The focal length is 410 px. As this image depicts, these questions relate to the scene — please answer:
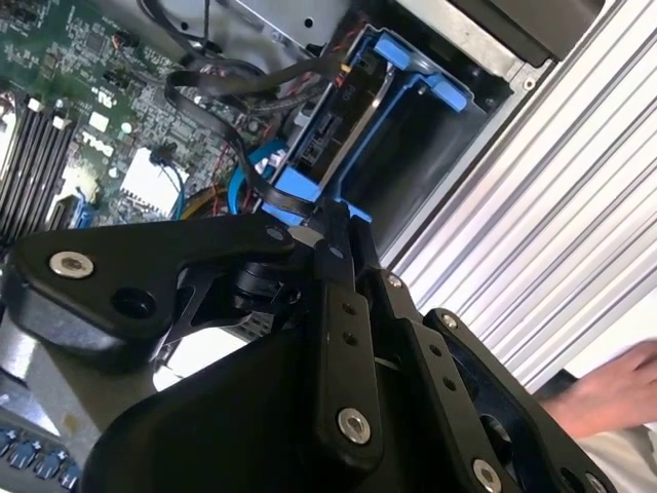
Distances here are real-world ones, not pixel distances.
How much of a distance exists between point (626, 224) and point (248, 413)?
15.29 inches

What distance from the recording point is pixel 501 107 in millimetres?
171

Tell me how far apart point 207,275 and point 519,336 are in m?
0.380

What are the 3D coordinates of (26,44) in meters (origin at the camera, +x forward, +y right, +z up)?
(0.312, -0.233, 0.155)

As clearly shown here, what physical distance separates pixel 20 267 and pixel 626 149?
39.2cm

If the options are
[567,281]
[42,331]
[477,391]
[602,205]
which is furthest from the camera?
[567,281]

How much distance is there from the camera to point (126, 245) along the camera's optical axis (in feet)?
0.270

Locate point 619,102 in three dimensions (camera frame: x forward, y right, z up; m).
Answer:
(0.307, 0.223, 0.109)

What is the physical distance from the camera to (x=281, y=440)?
0.219 feet

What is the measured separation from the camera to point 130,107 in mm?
326

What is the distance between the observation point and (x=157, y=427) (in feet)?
0.193

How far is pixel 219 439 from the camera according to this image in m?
0.062

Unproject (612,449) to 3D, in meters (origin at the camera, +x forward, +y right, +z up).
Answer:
(0.614, 0.435, -0.312)

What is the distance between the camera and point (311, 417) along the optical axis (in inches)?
2.55

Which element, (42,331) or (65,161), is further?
(65,161)

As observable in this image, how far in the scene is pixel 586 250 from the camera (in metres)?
0.355

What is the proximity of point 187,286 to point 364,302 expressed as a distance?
0.140ft

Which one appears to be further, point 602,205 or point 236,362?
point 602,205

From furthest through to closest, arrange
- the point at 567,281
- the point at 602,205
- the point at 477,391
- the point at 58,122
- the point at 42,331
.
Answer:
1. the point at 567,281
2. the point at 602,205
3. the point at 58,122
4. the point at 477,391
5. the point at 42,331

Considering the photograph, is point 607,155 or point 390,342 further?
point 607,155

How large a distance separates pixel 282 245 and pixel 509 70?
12.4 cm

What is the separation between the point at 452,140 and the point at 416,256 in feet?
0.583

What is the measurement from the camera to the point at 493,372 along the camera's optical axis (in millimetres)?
102
